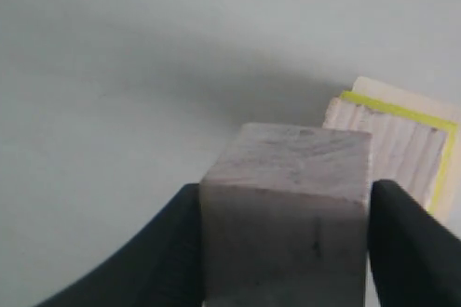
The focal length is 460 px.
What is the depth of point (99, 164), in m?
0.45
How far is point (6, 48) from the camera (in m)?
0.50
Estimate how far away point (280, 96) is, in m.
0.40
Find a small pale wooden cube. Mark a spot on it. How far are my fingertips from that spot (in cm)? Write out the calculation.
Where the fingertips would meet: pixel (289, 218), depth ≈ 12.0 cm
Small pale wooden cube: pixel (286, 193), depth ≈ 9.6 cm
Ahead = object depth − fingertip depth = 9.6 − 12.0 = -2.4 cm
Right of the fingertips ≈ -0.1 cm
Down from the fingertips ≈ -1.2 cm
Distance = √(ahead² + right² + down²) = √((-2.4)² + (-0.1)² + (-1.2)²) = 2.7 cm
